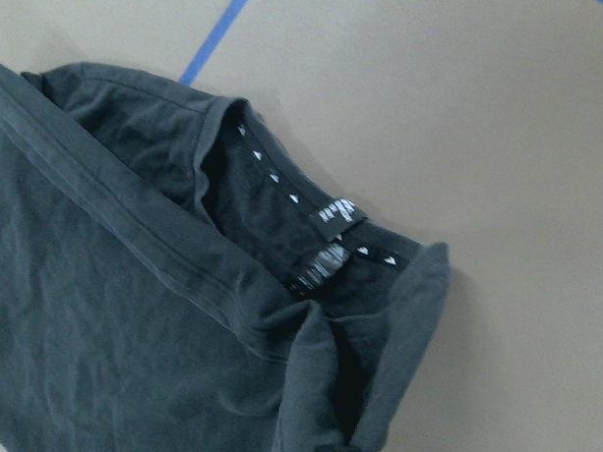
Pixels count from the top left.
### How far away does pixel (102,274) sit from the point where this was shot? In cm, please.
36.2

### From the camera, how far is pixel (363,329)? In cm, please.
29.3

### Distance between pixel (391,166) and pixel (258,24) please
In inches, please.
5.4

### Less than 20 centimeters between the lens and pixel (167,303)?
no

